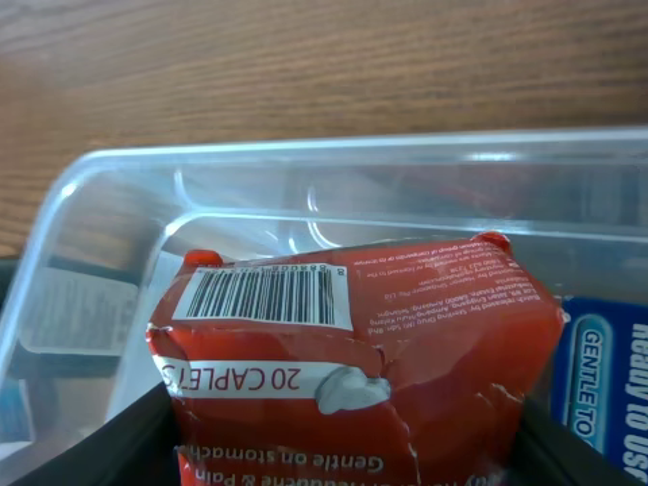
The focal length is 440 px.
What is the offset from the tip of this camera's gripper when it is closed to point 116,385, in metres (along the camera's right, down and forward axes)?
(-0.065, 0.009, 0.039)

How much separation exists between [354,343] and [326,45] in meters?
0.191

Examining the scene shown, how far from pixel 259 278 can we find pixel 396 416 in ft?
0.111

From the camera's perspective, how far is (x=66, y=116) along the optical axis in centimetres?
32.2

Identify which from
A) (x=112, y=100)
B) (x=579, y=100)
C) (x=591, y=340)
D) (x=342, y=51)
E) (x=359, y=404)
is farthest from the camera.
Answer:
(x=112, y=100)

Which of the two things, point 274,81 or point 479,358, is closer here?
point 479,358

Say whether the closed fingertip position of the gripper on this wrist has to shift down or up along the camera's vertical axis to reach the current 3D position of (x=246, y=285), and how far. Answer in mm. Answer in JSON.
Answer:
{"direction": "up", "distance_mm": 27}

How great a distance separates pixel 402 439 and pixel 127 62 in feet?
1.041

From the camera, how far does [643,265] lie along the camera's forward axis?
0.132 m

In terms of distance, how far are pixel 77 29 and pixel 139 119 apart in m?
0.143

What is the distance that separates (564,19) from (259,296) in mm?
167

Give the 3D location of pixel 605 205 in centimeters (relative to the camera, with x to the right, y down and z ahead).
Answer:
(9.3, -1.2, 14.1)

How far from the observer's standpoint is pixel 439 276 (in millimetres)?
80

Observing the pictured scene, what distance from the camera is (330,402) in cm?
6.8

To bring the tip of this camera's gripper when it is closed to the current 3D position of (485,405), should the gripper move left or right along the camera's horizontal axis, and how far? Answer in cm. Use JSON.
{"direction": "right", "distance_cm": 2.3}

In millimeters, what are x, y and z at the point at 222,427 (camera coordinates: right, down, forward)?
(-16, 29, 69)

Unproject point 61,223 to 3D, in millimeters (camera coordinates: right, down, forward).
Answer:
(-66, -5, 113)

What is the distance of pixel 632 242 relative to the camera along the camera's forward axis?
0.135 meters

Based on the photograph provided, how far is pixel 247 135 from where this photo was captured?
229 mm

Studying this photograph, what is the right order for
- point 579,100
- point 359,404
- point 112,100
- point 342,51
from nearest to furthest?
point 359,404 < point 579,100 < point 342,51 < point 112,100

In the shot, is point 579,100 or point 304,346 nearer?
point 304,346

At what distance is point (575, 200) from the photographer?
14.6 cm

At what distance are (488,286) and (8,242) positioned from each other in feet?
1.126

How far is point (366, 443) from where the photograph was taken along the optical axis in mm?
68

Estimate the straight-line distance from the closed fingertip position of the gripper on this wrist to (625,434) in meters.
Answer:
0.070

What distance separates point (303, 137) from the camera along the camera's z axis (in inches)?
8.34
